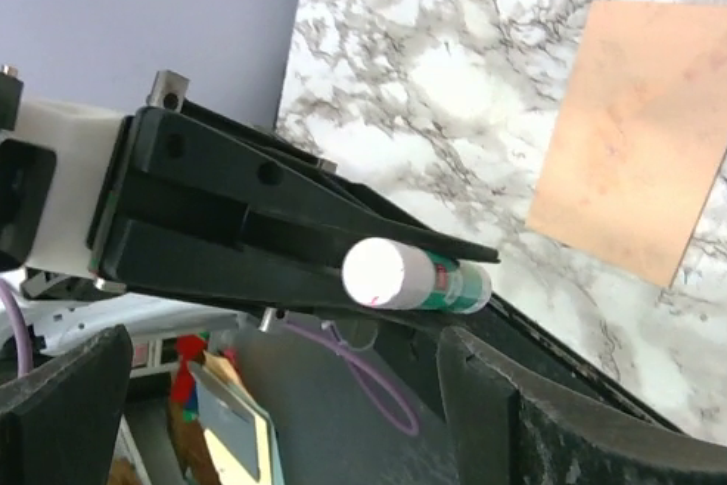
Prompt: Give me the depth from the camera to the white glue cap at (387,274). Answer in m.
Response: Around 0.160 m.

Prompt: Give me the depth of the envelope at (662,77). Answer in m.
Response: Around 0.346 m.

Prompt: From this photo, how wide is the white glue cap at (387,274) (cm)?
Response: Around 1.8 cm across.

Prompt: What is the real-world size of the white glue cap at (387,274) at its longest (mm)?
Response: Looks like 28 mm.

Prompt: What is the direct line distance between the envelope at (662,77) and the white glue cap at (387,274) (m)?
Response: Approximately 0.292 m.

